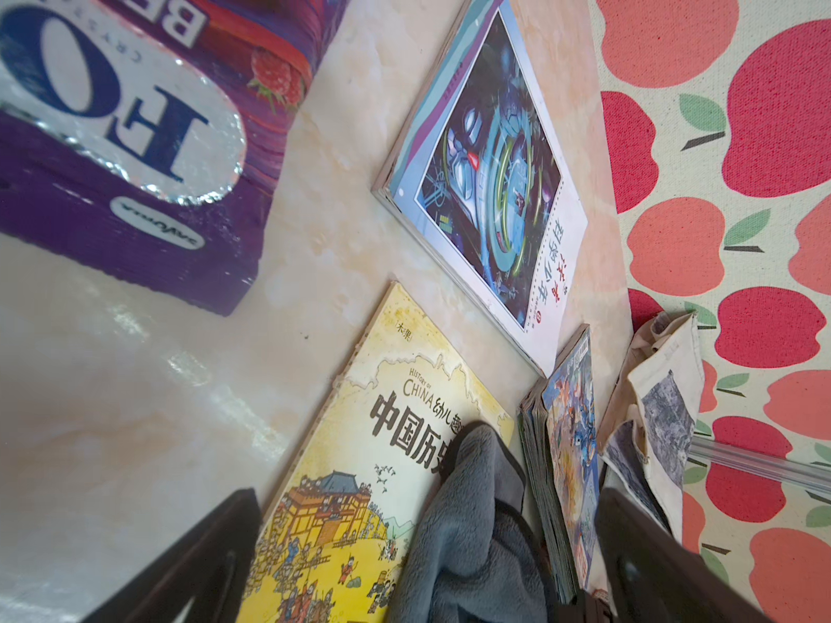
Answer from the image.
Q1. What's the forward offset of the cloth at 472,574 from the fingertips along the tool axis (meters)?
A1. 0.056 meters

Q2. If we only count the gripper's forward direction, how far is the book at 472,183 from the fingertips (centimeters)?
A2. 18.6 centimeters

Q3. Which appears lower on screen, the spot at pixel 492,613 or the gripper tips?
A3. the spot at pixel 492,613

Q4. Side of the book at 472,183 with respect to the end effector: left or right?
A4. right

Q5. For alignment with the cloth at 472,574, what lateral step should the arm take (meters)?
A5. right by 0.027 meters

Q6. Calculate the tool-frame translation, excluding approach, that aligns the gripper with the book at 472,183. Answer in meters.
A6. right by 0.031 meters, up by 0.051 meters

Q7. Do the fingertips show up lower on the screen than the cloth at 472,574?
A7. no

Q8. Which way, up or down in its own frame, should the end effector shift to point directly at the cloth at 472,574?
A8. down

